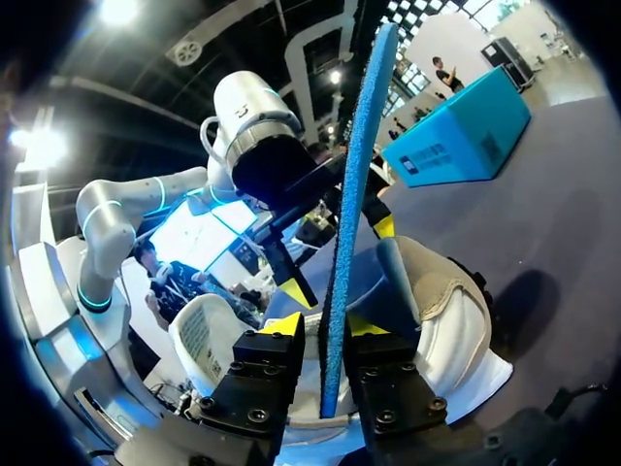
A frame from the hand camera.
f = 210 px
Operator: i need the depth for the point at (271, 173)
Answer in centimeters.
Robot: about 17.1 centimeters
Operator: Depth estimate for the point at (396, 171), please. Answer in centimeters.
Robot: about 57.8 centimeters
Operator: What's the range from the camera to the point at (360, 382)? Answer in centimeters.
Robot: about 6.2 centimeters
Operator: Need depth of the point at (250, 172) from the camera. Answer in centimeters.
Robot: about 15.9 centimeters
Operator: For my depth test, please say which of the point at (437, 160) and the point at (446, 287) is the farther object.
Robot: the point at (437, 160)
